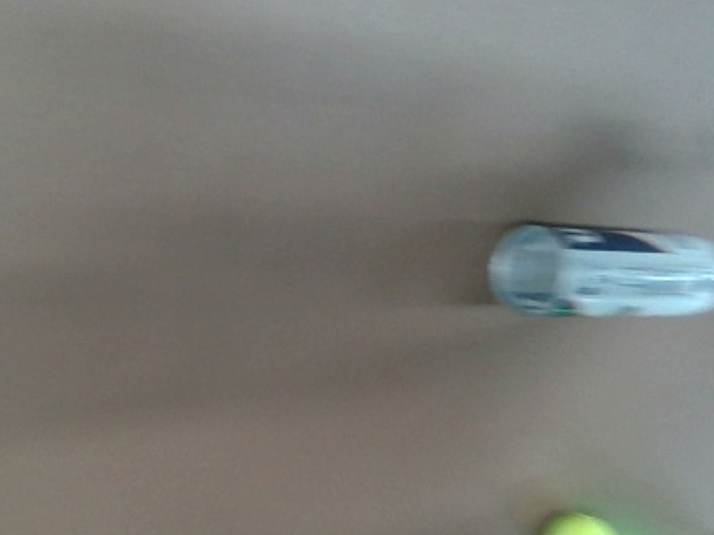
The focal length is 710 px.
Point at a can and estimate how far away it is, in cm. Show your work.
Position in the image: (548, 270)
Edges: (609, 316), (615, 230)
Span in the image = √((615 - 609)² + (316 - 230)²) = 86 px
True span ≈ 7.2 cm
Depth = focal length · true span / span in the image = 710 · 7.2 / 86 = 59.4 cm
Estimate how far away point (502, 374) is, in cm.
68.4
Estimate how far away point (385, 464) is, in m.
0.674
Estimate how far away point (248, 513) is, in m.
0.631
